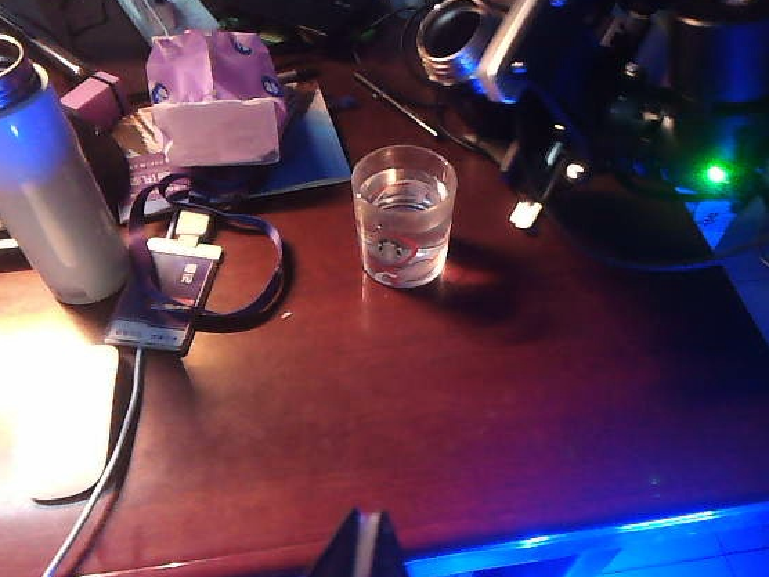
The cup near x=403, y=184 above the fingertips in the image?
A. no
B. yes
B. yes

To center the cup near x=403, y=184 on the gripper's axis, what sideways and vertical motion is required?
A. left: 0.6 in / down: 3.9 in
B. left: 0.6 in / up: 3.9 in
A. left: 0.6 in / down: 3.9 in

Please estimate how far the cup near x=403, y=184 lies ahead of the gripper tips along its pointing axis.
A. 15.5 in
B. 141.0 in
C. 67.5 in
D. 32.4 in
A. 15.5 in

